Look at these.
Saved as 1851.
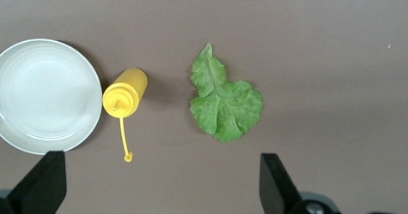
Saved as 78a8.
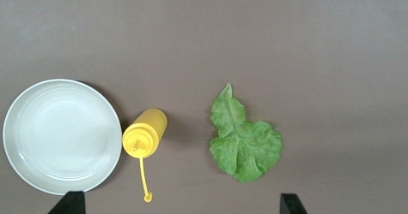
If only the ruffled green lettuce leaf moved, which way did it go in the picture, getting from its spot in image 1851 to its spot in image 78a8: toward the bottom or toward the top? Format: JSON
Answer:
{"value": "toward the bottom"}
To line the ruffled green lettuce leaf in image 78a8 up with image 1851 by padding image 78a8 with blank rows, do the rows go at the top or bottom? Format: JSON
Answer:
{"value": "bottom"}
